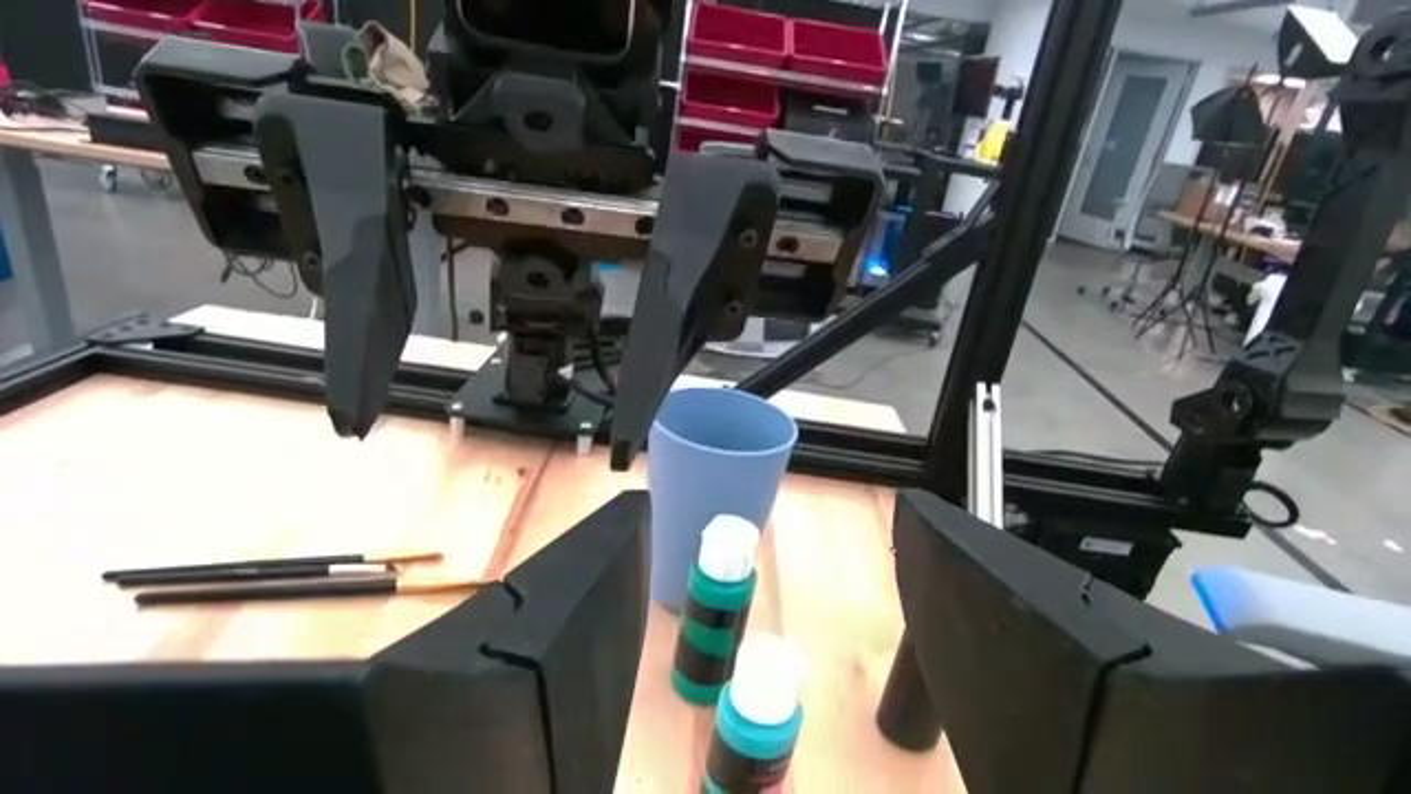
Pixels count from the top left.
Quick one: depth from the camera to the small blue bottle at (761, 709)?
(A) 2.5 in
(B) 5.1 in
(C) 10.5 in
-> (C) 10.5 in
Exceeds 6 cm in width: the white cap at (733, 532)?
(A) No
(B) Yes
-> (A) No
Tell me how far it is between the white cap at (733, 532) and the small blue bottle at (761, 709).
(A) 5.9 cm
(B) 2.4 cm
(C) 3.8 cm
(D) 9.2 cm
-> (D) 9.2 cm
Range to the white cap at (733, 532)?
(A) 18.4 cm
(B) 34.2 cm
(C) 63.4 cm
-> (B) 34.2 cm
